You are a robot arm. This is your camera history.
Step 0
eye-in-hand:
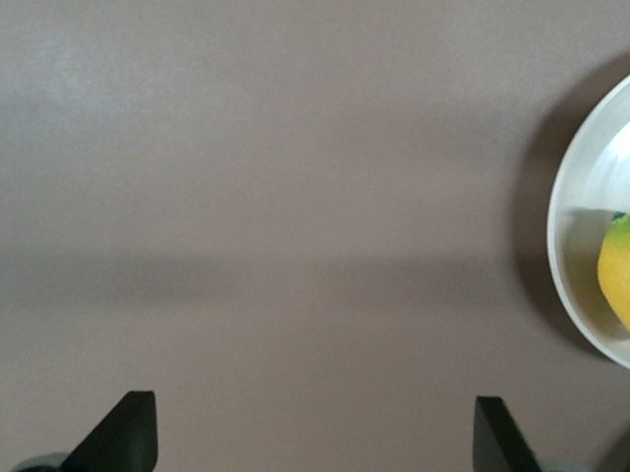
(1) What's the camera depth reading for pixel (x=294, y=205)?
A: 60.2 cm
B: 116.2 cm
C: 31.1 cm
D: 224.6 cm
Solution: C
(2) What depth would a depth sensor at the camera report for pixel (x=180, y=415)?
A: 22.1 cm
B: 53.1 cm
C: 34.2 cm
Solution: C
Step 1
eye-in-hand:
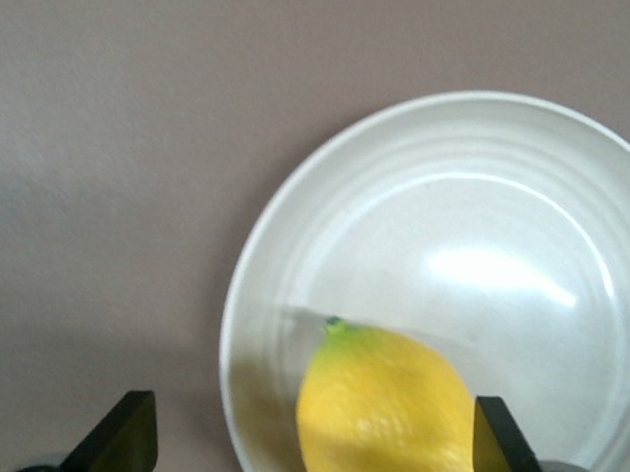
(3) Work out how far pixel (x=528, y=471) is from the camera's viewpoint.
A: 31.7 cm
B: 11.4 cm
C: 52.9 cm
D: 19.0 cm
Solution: B
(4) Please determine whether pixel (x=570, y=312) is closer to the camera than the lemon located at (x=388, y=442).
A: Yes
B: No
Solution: B
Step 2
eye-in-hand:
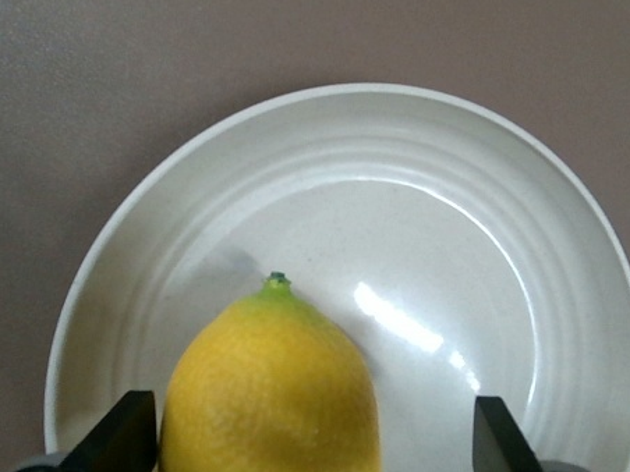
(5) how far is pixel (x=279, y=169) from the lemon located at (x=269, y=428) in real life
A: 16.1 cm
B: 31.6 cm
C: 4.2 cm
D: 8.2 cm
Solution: D
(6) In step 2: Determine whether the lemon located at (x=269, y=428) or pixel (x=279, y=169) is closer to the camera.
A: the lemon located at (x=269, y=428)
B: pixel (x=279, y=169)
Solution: A
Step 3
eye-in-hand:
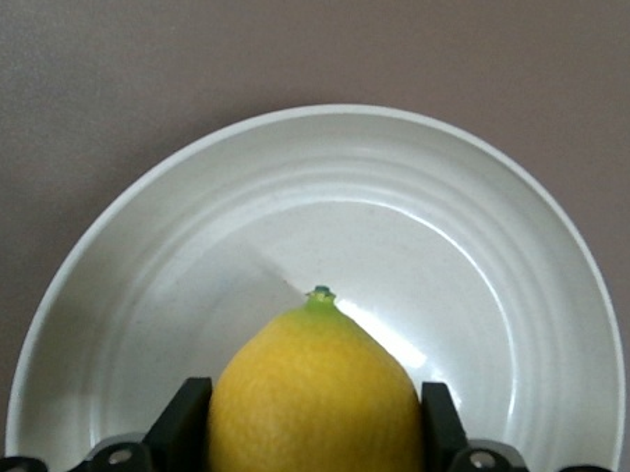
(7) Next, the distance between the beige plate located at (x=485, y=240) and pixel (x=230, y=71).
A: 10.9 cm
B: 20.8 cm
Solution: A
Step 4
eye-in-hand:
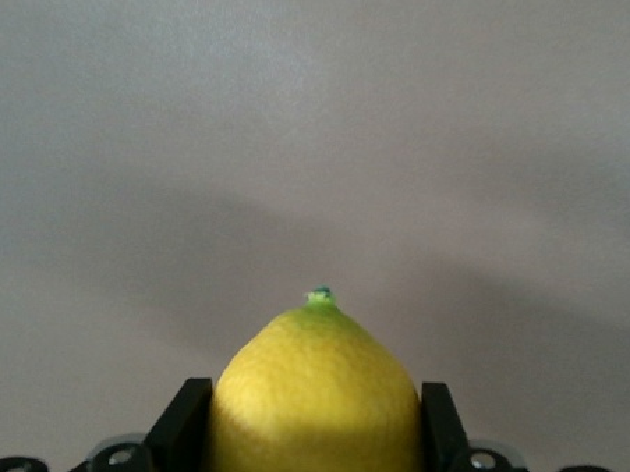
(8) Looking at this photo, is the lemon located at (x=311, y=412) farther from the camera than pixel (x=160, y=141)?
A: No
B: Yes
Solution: A
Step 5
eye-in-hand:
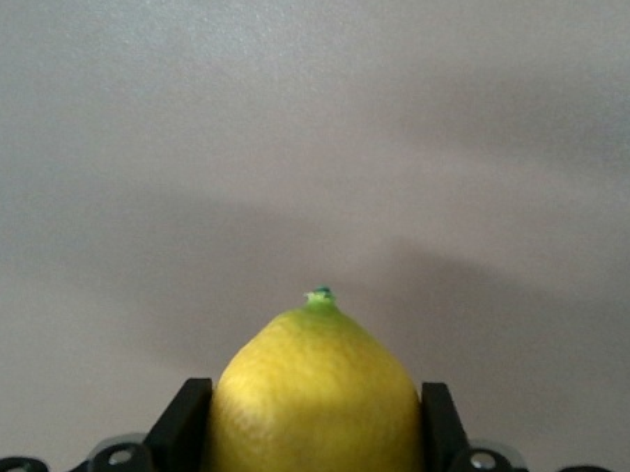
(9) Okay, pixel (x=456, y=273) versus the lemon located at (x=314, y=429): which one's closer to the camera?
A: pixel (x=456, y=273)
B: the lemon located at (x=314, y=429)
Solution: B
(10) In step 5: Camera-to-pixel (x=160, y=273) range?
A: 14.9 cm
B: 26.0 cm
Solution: B
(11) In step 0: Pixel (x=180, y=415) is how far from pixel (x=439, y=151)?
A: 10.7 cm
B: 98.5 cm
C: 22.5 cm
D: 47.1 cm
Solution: C
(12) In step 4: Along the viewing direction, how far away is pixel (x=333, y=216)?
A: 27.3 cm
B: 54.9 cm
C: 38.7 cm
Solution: A
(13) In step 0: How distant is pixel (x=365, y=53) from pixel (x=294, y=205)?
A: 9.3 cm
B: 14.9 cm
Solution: A
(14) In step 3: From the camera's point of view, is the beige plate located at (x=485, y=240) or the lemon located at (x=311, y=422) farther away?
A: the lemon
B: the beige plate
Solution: B
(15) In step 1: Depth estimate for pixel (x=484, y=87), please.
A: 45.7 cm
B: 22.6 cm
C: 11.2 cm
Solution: B
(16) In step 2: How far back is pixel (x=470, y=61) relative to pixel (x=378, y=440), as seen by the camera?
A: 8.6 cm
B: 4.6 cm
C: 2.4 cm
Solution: B
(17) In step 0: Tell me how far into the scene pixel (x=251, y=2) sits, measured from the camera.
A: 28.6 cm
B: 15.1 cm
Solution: A
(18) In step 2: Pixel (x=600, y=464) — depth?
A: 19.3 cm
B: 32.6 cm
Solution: A
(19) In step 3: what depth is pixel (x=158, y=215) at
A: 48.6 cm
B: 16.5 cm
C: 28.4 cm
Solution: B
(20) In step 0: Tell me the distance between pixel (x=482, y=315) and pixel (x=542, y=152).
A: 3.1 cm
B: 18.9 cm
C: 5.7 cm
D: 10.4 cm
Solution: D
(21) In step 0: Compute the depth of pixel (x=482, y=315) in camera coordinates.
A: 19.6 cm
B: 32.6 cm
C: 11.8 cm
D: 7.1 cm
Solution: B
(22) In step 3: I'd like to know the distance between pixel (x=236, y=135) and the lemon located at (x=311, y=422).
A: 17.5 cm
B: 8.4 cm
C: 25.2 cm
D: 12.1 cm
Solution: B
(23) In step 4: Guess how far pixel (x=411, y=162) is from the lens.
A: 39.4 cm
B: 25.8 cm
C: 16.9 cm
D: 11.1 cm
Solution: B
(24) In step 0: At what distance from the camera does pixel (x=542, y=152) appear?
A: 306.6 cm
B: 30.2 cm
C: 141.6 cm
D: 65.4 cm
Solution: B
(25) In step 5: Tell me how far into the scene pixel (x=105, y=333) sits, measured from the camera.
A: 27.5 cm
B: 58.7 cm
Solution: A
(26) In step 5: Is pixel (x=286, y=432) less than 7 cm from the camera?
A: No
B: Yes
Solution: A
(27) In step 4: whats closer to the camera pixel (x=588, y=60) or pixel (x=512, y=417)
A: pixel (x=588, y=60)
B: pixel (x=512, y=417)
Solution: A
